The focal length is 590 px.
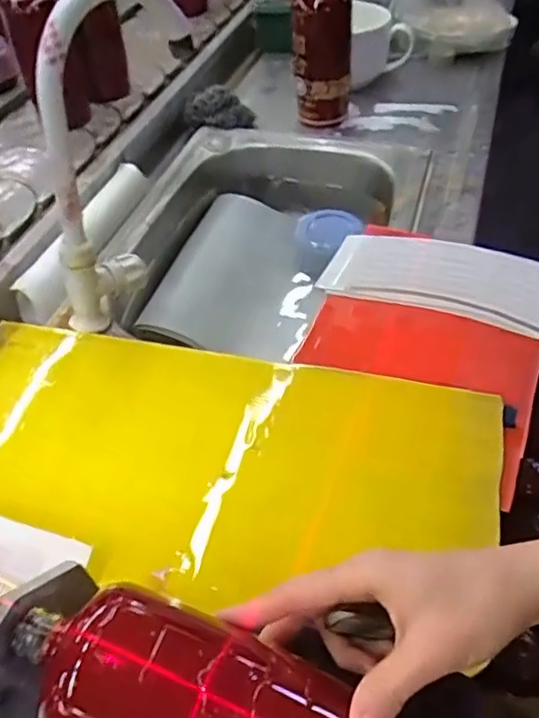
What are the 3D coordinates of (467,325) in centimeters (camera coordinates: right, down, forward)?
(19.7, -3.3, 58.9)

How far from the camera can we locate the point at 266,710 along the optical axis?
0.893ft

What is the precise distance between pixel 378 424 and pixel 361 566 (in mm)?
201

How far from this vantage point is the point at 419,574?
30.3cm

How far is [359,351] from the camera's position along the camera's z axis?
0.578 meters

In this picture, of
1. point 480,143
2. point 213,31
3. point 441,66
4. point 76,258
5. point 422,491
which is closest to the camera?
point 422,491

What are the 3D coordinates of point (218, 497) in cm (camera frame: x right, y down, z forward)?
(-4.0, 11.0, 46.3)

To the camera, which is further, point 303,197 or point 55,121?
point 303,197

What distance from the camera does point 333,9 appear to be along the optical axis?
81.3 centimetres

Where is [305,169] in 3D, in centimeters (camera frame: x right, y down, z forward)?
(5.4, -28.0, 89.3)

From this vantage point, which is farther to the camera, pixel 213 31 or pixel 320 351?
pixel 213 31

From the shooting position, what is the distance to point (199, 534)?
44.7cm

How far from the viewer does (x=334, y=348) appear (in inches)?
22.65

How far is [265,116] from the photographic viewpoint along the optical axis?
106.7 cm

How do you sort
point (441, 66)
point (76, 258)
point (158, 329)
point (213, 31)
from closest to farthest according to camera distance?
1. point (76, 258)
2. point (158, 329)
3. point (441, 66)
4. point (213, 31)

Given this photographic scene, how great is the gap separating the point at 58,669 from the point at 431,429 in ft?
1.106

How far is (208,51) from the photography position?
1090 mm

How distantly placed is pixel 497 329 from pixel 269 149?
1.516ft

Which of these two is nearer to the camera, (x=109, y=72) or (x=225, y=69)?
(x=109, y=72)

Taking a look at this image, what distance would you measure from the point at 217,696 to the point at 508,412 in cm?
35.4

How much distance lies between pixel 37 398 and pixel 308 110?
59.0cm

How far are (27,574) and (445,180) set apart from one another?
68.6 cm

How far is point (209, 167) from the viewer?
86.8 cm
